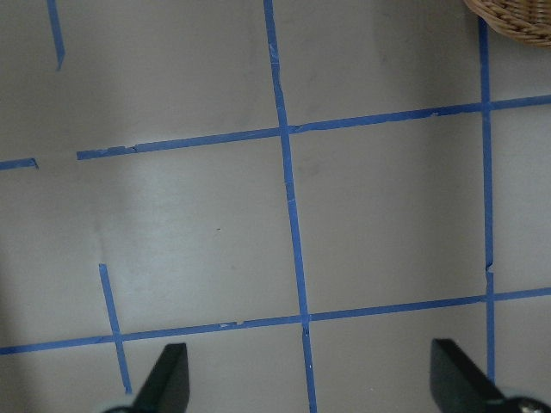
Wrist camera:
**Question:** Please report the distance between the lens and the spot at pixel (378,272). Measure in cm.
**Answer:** 50.0 centimeters.

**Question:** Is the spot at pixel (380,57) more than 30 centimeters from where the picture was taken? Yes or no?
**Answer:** Yes.

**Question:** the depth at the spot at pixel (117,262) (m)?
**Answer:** 0.501 meters.

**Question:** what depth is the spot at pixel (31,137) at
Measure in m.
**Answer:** 0.473 meters.

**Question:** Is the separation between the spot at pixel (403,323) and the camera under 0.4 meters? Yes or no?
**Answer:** No.

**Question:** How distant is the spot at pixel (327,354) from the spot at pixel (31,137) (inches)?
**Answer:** 17.8 inches.

